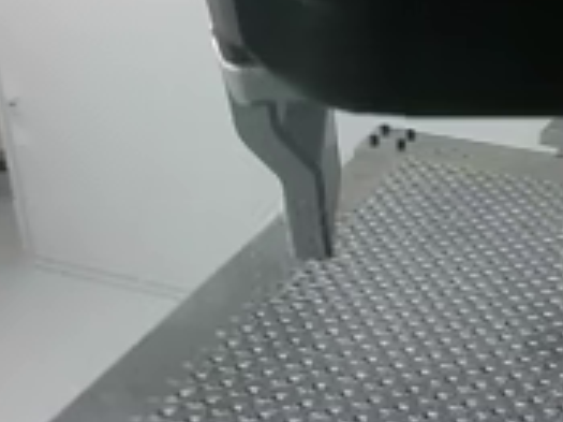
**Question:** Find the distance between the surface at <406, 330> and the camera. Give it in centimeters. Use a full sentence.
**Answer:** The surface at <406, 330> is at a depth of 71cm.

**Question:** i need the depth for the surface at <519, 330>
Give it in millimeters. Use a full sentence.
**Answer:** The distance between the lens and the surface at <519, 330> is 703mm.

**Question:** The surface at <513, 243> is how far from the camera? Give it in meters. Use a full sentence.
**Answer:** The estimated depth of the surface at <513, 243> from the camera is 0.81m.

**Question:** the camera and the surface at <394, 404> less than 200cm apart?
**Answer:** yes

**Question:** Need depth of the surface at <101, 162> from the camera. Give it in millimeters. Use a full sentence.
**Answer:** From the viewpoint of this photo, the surface at <101, 162> is 1921mm away.

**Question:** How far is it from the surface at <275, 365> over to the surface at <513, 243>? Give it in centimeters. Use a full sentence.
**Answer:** A straight line from the surface at <275, 365> to the surface at <513, 243> would be 25cm long.

